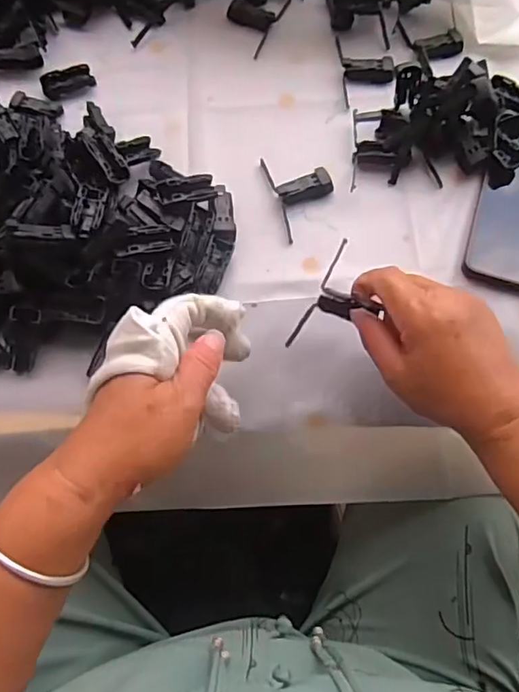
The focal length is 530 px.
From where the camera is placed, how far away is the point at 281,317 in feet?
1.357

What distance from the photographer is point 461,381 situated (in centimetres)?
30.9

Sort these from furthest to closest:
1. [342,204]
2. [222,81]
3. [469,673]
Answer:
[222,81], [342,204], [469,673]

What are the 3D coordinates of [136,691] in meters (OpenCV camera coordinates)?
(-0.059, 0.164, 0.253)

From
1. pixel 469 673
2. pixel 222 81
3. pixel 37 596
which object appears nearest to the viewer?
pixel 37 596

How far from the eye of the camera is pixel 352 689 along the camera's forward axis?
0.265 m

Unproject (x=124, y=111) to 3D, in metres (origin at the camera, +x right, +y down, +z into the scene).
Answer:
(-0.123, -0.214, 0.482)

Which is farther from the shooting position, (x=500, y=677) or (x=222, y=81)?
(x=222, y=81)

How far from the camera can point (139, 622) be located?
453 millimetres

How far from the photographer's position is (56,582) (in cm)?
27.4

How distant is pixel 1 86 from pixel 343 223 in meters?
0.346

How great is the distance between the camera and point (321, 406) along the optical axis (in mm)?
387

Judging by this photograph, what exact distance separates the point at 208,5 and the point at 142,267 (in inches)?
12.35

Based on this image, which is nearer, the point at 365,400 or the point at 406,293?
the point at 406,293

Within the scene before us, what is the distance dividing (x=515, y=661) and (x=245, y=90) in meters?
0.520

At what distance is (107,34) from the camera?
51.9cm

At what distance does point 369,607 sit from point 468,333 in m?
0.244

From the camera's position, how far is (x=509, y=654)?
1.299 feet

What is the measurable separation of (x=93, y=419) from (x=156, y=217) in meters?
0.205

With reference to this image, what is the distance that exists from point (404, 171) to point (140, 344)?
299mm

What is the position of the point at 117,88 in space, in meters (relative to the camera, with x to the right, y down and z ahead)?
(-0.132, -0.240, 0.493)

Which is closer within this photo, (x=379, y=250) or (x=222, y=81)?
(x=379, y=250)

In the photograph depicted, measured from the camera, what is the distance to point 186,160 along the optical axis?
466 millimetres
